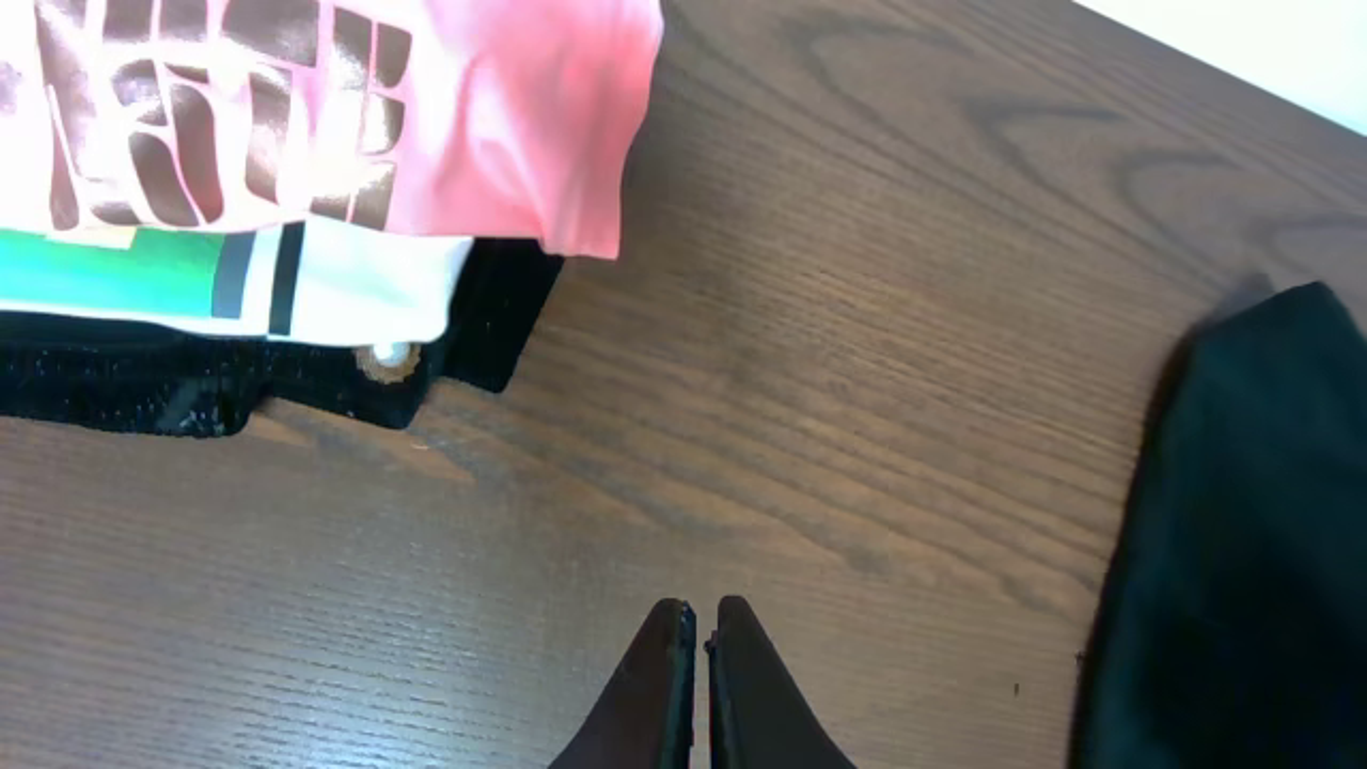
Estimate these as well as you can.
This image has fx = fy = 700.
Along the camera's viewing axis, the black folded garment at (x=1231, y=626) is 35.2 cm out.
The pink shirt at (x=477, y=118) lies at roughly 19.2 cm from the camera.
